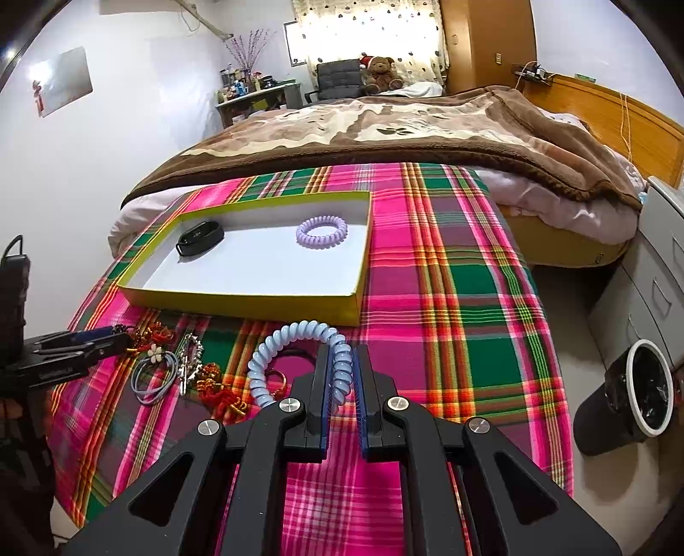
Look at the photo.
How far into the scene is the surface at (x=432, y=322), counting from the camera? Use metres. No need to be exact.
0.18 metres from the camera.
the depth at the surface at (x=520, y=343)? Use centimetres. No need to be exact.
It's roughly 16 centimetres from the lens.
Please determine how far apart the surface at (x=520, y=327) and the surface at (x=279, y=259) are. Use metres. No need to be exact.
It comes to 0.22 metres.
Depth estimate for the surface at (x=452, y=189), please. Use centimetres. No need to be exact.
31 centimetres or so.
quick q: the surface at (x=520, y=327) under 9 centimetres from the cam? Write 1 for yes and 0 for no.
0
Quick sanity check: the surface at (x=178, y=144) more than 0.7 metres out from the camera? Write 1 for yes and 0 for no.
1
